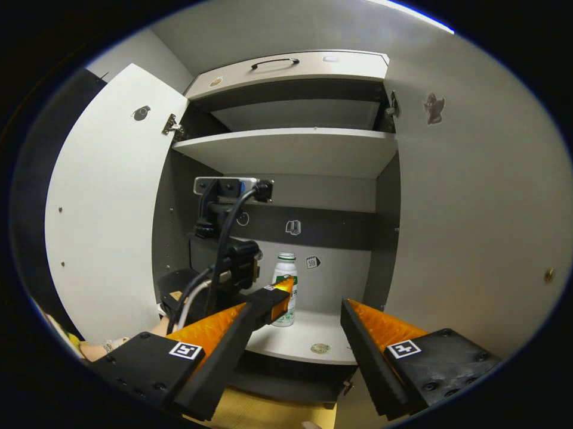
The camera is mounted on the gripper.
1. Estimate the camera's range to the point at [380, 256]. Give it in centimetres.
37.1 cm.
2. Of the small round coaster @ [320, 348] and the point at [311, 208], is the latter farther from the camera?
Yes.
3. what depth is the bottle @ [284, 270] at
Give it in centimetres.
37.9 cm.
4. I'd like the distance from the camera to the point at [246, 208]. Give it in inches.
22.5 in.
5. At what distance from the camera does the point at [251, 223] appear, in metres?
0.561 m.
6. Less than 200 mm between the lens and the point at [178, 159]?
No.
